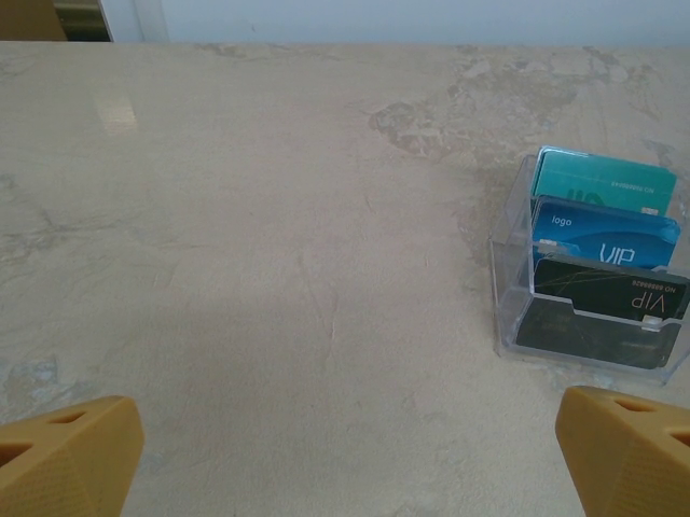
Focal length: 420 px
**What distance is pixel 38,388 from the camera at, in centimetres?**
21.9 cm

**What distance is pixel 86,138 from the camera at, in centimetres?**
33.6 cm

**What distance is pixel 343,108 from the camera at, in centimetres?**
39.4 cm

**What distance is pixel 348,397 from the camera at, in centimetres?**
23.2 cm

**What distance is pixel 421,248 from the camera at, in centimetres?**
30.1 cm

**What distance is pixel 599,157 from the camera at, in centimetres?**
26.7 cm

